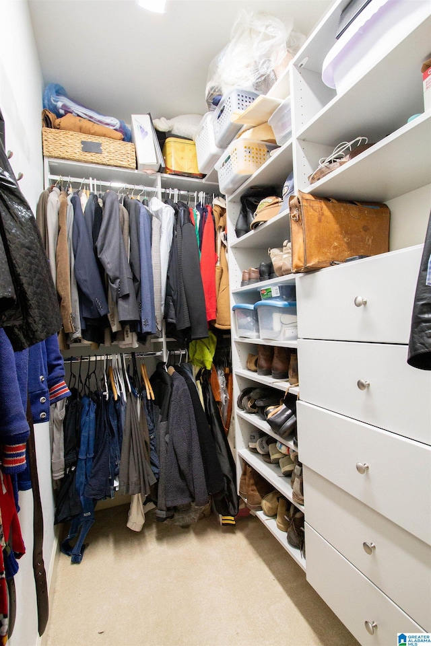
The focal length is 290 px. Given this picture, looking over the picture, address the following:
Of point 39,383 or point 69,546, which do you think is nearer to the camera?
point 39,383

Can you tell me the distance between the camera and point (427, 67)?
0.71 metres

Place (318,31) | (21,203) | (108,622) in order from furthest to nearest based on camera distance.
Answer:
1. (108,622)
2. (318,31)
3. (21,203)

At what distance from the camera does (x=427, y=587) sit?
670 millimetres

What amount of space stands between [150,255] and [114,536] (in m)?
1.65

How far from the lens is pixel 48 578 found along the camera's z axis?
4.21 feet

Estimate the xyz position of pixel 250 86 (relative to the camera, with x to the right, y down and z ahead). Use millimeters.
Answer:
(176, -1204, 1453)

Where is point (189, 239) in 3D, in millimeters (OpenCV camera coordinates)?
(-154, -498, 1699)

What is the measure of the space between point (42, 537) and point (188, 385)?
101 centimetres

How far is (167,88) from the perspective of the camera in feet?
6.04

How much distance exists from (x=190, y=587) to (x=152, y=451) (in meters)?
0.63

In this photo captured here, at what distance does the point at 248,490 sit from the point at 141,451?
0.63 m

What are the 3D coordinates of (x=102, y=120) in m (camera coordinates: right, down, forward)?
(-0.71, -1.28, 1.80)

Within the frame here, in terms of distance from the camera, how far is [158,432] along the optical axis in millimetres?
1630

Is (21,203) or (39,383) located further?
(39,383)

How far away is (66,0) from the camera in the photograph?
132 cm

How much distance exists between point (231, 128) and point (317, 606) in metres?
2.27

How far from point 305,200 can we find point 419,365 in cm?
68

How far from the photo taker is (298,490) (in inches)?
45.2

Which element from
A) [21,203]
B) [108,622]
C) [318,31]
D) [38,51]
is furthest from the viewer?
[38,51]

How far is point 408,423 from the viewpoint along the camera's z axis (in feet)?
2.36

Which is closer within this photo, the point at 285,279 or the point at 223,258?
the point at 285,279

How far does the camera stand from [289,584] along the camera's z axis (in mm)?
1318
